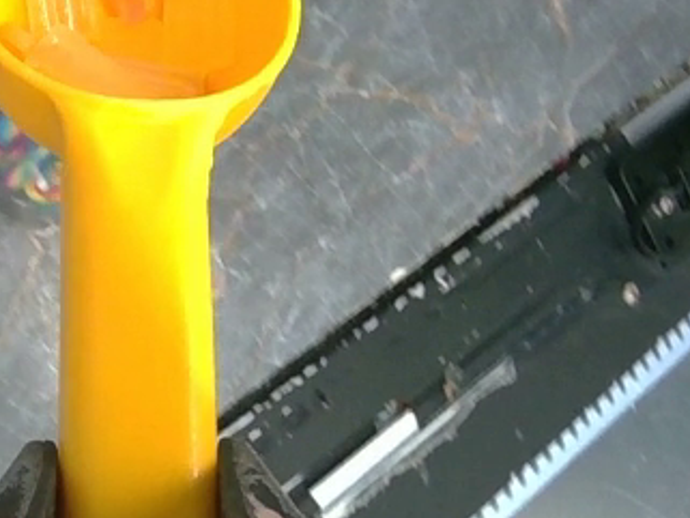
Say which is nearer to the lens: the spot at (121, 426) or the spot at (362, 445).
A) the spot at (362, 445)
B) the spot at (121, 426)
B
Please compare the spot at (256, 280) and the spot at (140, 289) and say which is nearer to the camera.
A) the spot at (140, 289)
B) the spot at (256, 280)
A
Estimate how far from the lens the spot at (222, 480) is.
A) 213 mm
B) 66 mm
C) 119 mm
C
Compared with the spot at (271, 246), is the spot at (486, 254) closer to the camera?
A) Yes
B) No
B
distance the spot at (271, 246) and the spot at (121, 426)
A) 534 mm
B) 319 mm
B
